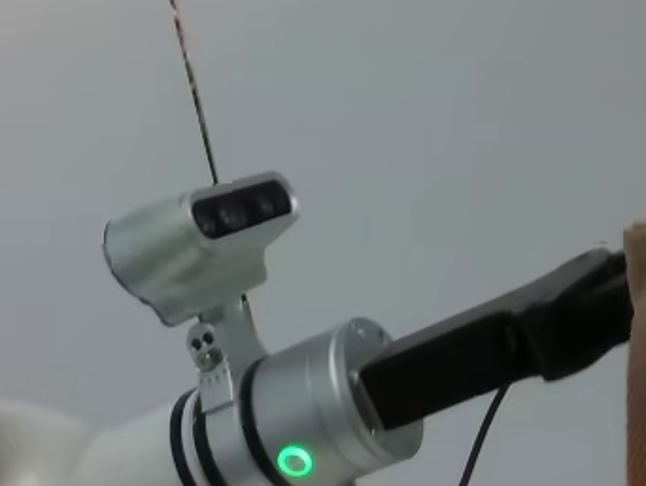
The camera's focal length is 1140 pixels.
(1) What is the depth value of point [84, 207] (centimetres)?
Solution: 80.3
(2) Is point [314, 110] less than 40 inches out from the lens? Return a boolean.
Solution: True
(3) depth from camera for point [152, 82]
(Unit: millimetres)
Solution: 814
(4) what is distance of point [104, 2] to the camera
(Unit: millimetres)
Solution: 812
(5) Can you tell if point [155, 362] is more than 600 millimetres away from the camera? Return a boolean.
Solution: True
